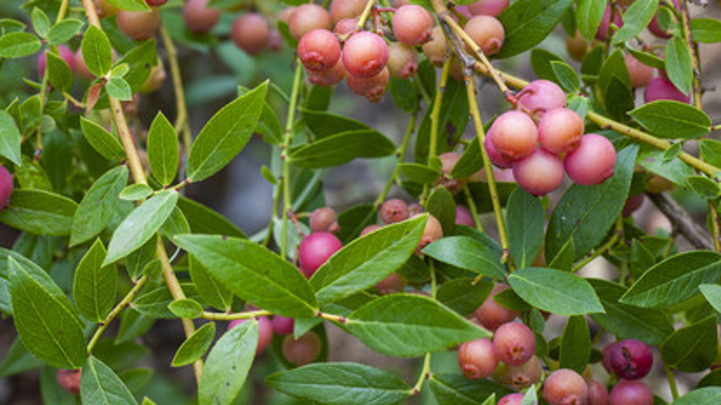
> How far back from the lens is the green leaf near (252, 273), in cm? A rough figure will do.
30 centimeters
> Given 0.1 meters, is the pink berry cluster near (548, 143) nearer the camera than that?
nope
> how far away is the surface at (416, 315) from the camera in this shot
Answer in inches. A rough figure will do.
12 inches
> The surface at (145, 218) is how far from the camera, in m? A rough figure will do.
0.32 meters
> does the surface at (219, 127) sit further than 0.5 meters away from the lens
nope
